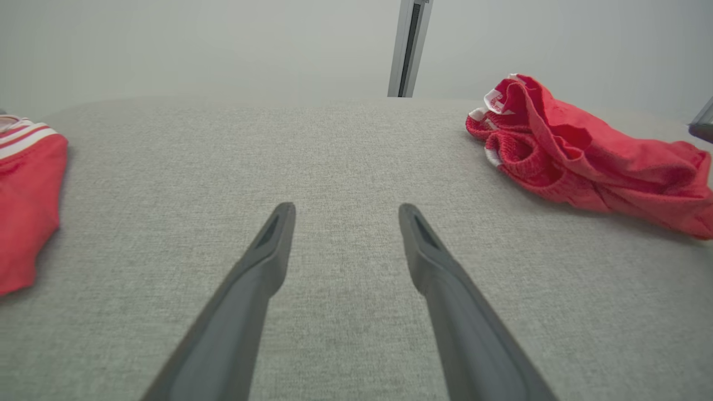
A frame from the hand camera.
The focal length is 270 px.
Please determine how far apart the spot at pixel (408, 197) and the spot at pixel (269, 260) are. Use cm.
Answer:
Estimated: 15.5 cm.
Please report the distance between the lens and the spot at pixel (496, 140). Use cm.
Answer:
Estimated at 24.6 cm.
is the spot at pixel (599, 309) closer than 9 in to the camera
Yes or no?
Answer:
Yes.
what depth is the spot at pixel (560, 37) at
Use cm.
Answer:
The depth is 66.4 cm.
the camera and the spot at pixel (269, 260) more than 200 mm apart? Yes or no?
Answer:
No.
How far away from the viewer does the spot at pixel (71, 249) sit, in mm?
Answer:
About 167 mm.
